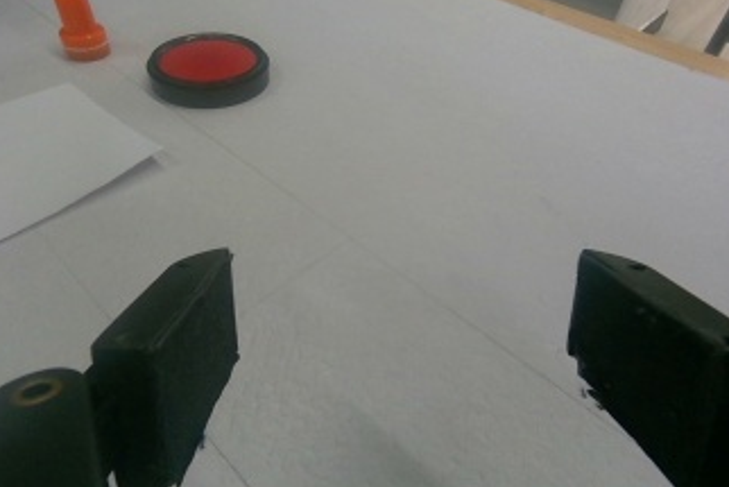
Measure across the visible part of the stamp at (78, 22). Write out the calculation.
Physical size ≈ 2.3 cm
Opposite edges: (59, 31), (94, 16)
Size in pixels = √((94 - 59)² + (31 - 16)²) = 38 px
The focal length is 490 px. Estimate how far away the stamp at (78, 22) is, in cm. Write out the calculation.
Distance = focal length × physical size / size in pixels = 490 × 2.3 / 38 = 29.7 cm
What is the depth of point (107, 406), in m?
0.06
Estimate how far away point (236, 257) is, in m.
0.20
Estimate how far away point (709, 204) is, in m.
0.24
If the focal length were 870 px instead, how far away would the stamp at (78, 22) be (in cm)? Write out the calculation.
Distance = focal length × physical size / size in pixels = 870 × 2.3 / 38 = 52.7 cm
